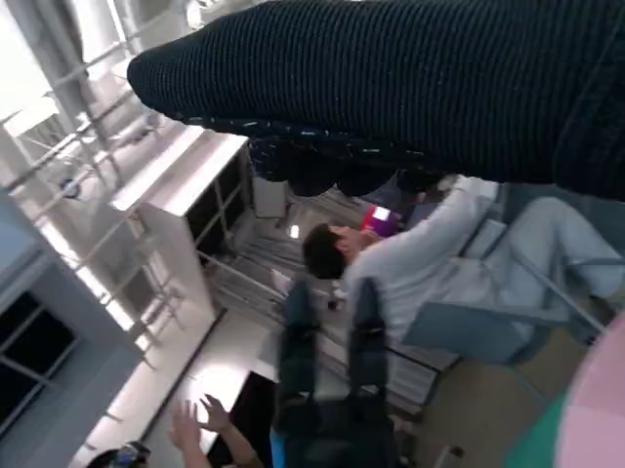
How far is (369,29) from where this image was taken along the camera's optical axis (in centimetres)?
6.9

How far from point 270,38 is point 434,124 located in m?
0.035

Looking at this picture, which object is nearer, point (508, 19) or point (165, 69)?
point (508, 19)

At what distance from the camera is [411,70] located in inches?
2.64

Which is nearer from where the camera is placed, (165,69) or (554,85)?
(554,85)

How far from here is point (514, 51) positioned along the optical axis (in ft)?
0.200

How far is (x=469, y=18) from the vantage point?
0.063m

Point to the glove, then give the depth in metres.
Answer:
(390, 89), 0.069 metres

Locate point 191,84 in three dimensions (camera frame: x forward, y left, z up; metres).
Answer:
(0.082, 0.025, 0.031)

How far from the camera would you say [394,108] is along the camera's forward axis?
0.070m

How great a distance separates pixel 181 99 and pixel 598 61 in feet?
0.246

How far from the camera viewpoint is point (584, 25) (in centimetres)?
5.6

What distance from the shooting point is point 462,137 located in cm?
6.8

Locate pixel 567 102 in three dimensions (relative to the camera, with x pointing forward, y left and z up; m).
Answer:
(0.059, -0.039, 0.020)

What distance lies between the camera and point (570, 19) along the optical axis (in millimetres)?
57

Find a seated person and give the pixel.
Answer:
(410,264)
